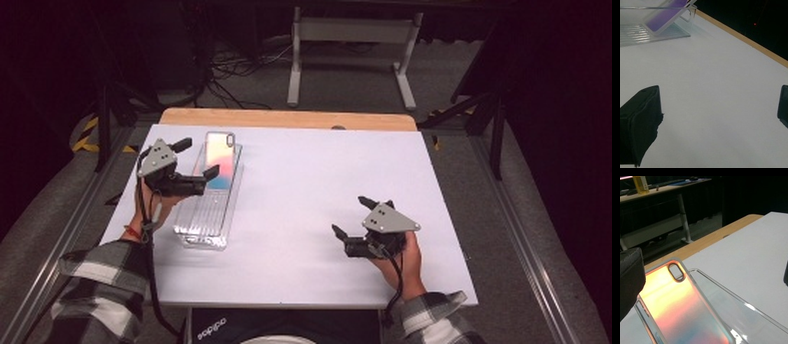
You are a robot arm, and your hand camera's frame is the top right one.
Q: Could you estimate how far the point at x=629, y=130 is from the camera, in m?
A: 0.061 meters
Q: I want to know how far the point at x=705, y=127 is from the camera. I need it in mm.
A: 205 millimeters
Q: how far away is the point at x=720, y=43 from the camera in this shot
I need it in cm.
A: 41.0 centimeters
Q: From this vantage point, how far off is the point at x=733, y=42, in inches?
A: 17.0 inches
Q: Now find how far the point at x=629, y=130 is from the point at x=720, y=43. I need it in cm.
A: 37.9 centimeters
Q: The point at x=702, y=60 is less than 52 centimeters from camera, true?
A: yes
